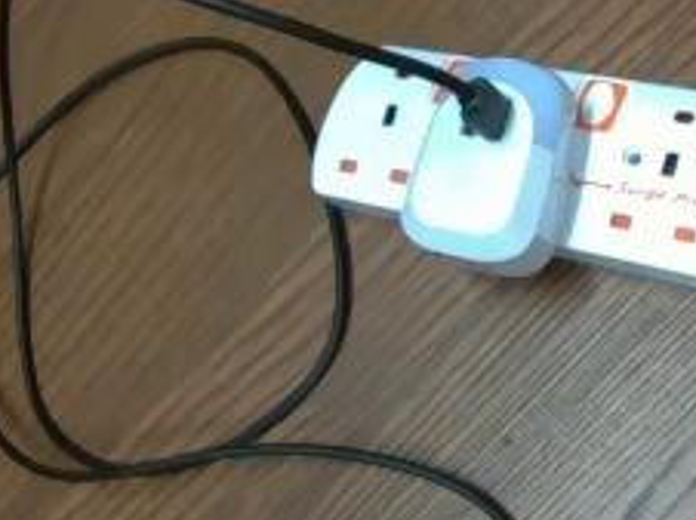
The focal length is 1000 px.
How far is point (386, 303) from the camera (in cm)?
39.6
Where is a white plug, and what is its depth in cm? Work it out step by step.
Location: (481, 189)
Edges: (466, 259), (530, 67)
Apparent size = √((530 − 466)² + (259 − 67)²) = 202 px
True size ≈ 6.6 cm
Depth = focal length × true size ÷ apparent size = 1000 × 6.6 ÷ 202 = 32.7 cm
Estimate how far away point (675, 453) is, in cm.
34.6
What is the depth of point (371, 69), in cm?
38.8
